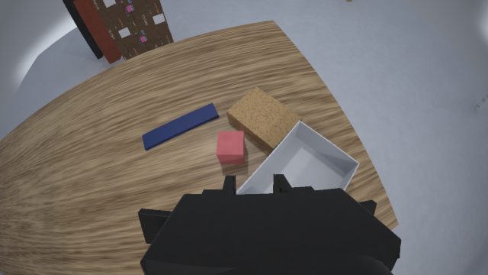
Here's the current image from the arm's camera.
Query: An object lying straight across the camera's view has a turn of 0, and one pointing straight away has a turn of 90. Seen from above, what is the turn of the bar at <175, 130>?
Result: About 26 deg
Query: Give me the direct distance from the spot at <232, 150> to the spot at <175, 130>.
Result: About 0.123 m
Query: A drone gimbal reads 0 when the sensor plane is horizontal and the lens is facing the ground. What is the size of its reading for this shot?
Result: About 29 deg
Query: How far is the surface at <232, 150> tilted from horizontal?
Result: About 0 deg
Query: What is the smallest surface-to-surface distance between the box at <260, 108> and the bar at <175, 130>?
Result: About 0.017 m
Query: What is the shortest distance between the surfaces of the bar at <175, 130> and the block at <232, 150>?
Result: About 0.050 m
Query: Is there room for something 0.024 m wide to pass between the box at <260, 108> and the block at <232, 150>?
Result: No
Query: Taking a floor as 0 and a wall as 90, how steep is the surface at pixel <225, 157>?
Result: About 88 deg
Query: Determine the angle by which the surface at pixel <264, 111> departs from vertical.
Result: About 90 deg
